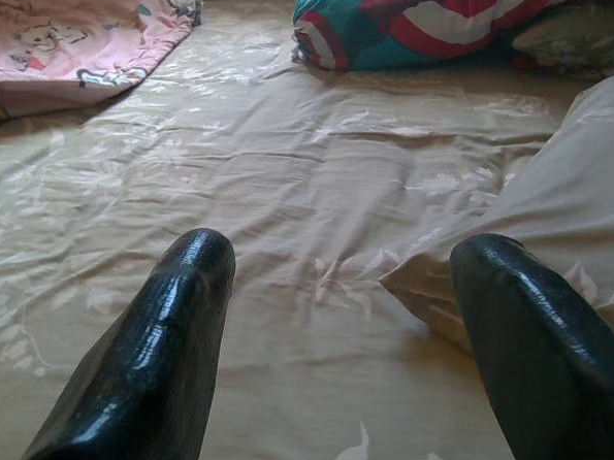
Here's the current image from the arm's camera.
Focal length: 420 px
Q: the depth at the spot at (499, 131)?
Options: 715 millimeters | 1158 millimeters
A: 715 millimeters
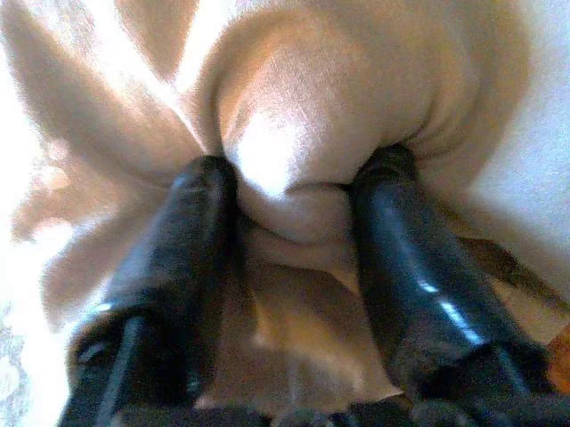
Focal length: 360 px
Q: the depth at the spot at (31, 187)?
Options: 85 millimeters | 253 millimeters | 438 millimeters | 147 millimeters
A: 85 millimeters
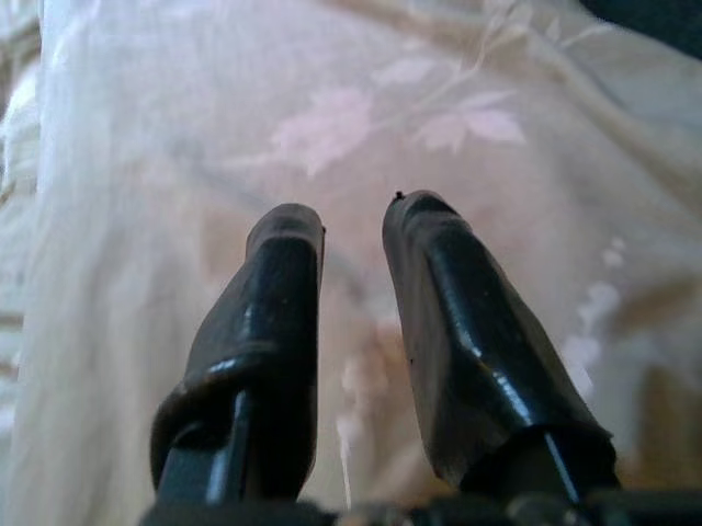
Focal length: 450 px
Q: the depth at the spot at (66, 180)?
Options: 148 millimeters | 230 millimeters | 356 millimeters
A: 230 millimeters
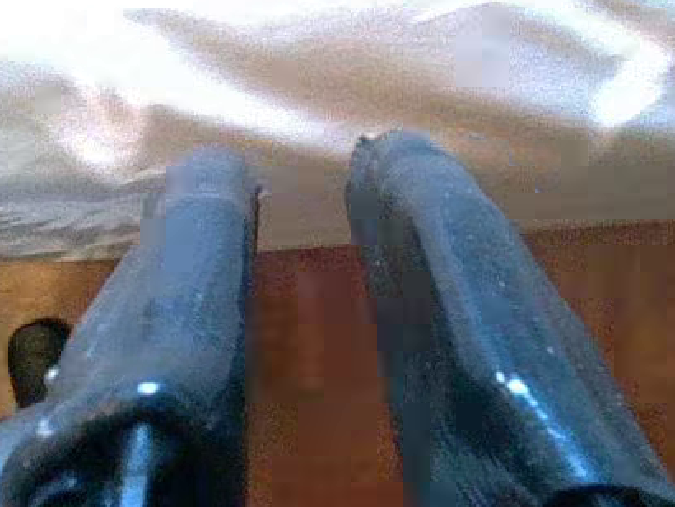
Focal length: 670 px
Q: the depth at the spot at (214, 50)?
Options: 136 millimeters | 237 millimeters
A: 237 millimeters
